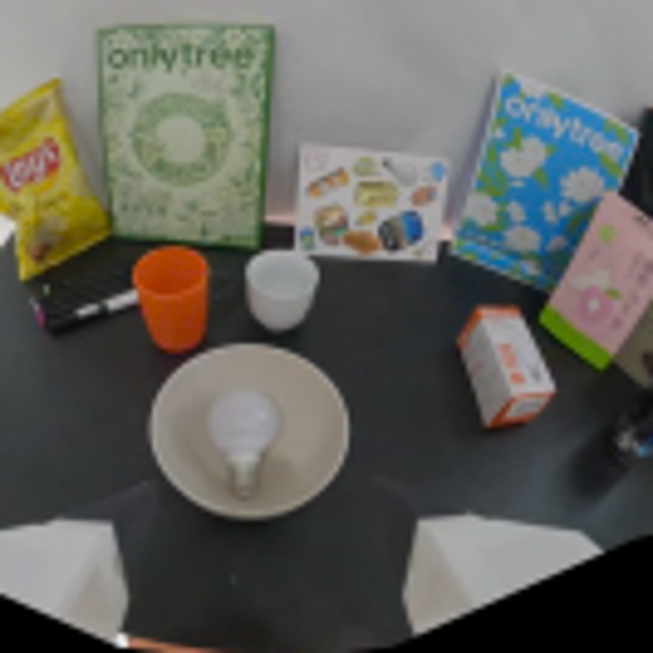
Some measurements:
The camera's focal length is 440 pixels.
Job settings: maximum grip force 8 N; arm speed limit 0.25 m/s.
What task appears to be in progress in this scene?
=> The gripper appears to be picking up or placing a light bulb at a bowl.
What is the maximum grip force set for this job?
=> 8 N
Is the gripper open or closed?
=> The gripper is open, with its two jaws spread well apart.
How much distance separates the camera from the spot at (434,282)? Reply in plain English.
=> The spot at (434,282) sits about 57.6 cm away.
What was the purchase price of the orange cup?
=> Cannot be determined from the photo.
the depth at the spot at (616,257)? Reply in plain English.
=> 45.1 cm, roughly.
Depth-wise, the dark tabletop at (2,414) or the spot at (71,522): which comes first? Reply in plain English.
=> The spot at (71,522), by the look of it.
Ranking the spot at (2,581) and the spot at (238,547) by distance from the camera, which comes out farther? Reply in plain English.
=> Probably the spot at (238,547).
